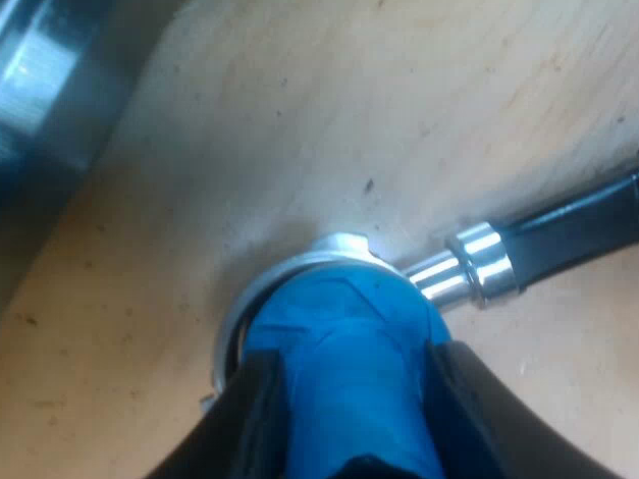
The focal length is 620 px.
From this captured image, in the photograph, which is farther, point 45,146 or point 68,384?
point 68,384

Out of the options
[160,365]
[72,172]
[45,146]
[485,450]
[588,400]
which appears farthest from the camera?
[588,400]

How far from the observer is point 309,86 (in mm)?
194

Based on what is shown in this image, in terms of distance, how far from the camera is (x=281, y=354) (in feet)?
0.382

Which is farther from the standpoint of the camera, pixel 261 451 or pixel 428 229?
pixel 428 229

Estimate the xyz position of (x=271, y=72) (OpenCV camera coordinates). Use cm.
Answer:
(-1.5, -5.1, 19.2)

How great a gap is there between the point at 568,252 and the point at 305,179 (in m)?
0.082

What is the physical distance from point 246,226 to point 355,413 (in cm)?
10.3

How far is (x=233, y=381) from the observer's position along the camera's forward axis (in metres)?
0.102

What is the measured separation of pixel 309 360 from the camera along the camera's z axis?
4.79 inches

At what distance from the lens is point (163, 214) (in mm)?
187

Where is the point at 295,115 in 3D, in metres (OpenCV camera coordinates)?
(-0.008, -0.038, 0.193)

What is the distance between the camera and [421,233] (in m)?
0.199

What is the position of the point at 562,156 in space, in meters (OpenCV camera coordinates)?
(0.080, -0.028, 0.206)

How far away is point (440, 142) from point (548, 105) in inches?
1.53

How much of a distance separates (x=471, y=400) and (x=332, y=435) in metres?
0.021

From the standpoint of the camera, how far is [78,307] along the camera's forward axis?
7.21 inches

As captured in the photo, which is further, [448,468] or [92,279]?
[92,279]

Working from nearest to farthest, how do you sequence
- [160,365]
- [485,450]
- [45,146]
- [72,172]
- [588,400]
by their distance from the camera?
1. [485,450]
2. [45,146]
3. [72,172]
4. [160,365]
5. [588,400]

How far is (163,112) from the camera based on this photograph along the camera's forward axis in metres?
0.187

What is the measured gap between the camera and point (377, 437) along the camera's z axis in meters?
0.090

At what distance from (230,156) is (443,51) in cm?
7.6

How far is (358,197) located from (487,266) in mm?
46
